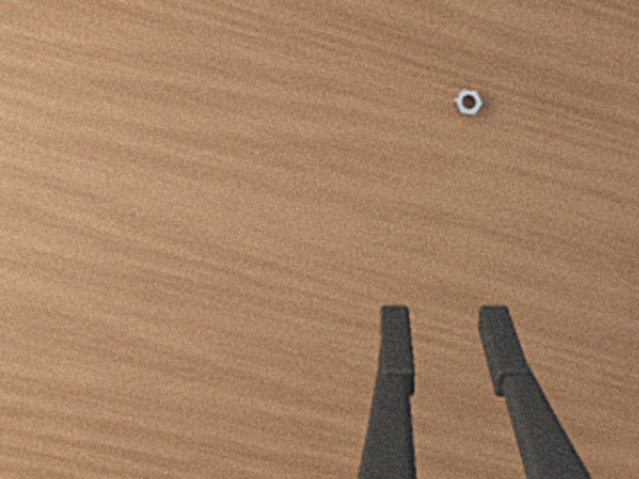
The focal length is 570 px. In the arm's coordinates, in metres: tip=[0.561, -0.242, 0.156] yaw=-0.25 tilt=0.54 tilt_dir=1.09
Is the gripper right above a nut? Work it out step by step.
Nut: at (474, 102)
Spot straight below the gripper: (388, 283)
Offset right in the picture ≈ 0.036 m
Offset up in the picture ≈ 0.075 m
Picture right, in the arm's axes = (cos(yaw), sin(yaw)) = (cos(-0.25), sin(-0.25)) = (0.969, -0.247)
Picture up, in the arm's axes = (-sin(yaw), cos(yaw)) = (0.247, 0.969)
Move = offset right × picture right + offset up × picture up = 0.036 × (0.969, -0.247) + 0.075 × (0.247, 0.969) = (0.053, 0.064) m
Target = tip + move = (0.561, -0.242) + (0.053, 0.064) = (0.614, -0.178) m
Length of the move = √(0.053² + 0.064²) = 0.083 m
Lined up (within 0.02 m)? 0.083 ≥ 0.02, so no
